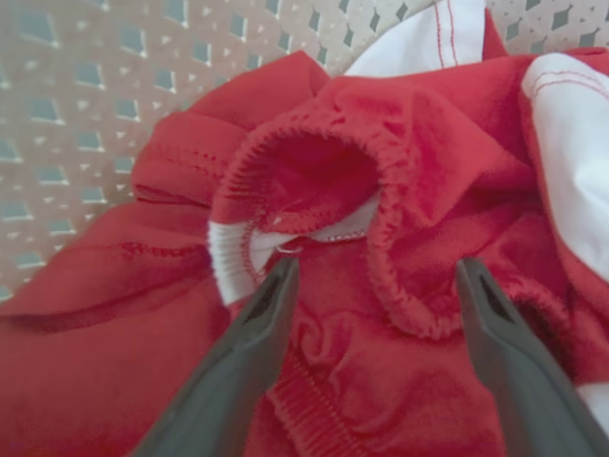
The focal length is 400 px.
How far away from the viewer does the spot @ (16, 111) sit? Around 10.3cm.
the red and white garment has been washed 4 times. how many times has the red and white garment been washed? it has been washed 4 times.
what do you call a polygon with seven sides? a heptagon
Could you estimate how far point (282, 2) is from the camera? Around 13.3cm.
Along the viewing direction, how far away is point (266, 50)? Somewhere near 14.5cm.
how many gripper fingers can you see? there are two gripper fingers.
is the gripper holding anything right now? it doesn't seem to be gripping anything, its fingers are open over the red cloth.
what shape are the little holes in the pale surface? roughly diamond-shaped
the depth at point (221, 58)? It's about 13.6cm away.
